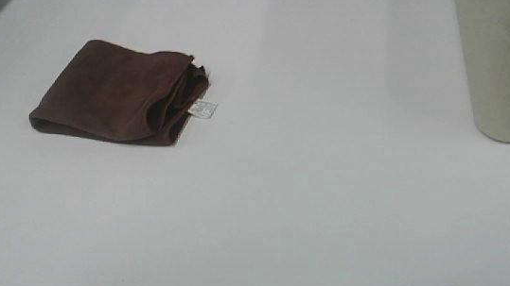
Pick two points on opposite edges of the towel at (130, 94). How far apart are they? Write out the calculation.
Real size ~ 18.7 cm
Opposite edges: (53, 84), (215, 106)
Size in pixels = sqrt((215 - 53)**2 + (106 - 84)**2) = 163 px
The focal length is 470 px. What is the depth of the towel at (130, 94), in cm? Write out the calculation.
Depth = focal length * real size / size in pixels = 470 * 18.7 / 163 = 53.9 cm
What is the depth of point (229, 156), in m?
0.474
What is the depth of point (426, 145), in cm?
45.8
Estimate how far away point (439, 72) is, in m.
0.520
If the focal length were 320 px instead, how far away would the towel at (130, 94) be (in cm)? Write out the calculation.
Depth = focal length * real size / size in pixels = 320 * 18.7 / 163 = 36.7 cm
